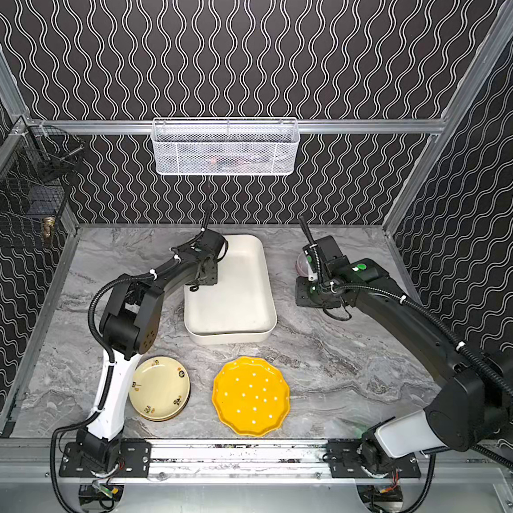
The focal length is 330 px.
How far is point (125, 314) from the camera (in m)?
0.608
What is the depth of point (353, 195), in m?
1.164
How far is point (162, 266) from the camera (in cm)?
68.7
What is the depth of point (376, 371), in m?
0.894
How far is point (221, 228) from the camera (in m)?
1.227
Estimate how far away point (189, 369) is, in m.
0.898
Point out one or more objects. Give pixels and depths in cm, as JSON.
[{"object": "yellow dotted scalloped plate", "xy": [254, 385], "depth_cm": 85.9}]
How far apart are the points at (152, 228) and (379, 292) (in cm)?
85.1
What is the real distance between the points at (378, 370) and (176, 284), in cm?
61.3
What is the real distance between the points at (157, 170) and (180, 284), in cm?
39.6
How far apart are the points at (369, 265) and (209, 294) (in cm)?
54.9
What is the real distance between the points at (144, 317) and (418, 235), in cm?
96.3
